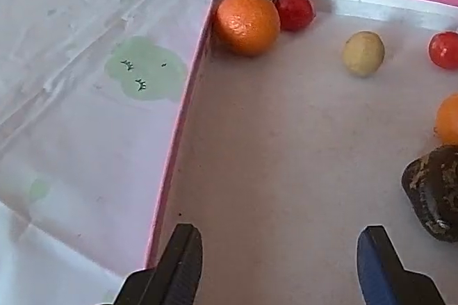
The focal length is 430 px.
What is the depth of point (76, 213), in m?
0.170
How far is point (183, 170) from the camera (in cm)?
19.0
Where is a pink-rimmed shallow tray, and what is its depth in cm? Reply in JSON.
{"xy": [290, 153], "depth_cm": 20.7}
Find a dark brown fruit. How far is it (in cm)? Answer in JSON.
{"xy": [452, 188], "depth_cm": 17.4}
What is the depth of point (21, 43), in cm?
24.9
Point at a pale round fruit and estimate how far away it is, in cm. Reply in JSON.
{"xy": [363, 53], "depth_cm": 24.4}
